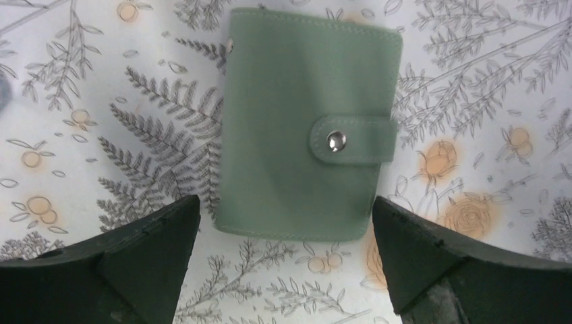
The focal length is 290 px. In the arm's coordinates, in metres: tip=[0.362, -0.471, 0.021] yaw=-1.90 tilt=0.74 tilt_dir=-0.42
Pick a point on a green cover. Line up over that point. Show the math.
Green cover: pixel (312, 67)
Spot straight below the gripper: (283, 201)
Offset right in the image ≈ 0.013 m
Offset up in the image ≈ 0.065 m
Image right, in the arm's axes = (cos(yaw), sin(yaw)) = (cos(-1.90), sin(-1.90)) = (-0.323, -0.946)
Image up, in the arm's axes = (-sin(yaw), cos(yaw)) = (0.946, -0.323)
Move = offset right × image right + offset up × image up = 0.013 × (-0.323, -0.946) + 0.065 × (0.946, -0.323) = (0.057, -0.033) m
Target = tip + move = (0.362, -0.471) + (0.057, -0.033) = (0.419, -0.504) m
Distance to move = √(0.057² + (-0.033)²) = 0.066 m
Lined up before the move (within 0.02 m)? 0.066 ≥ 0.02, so no
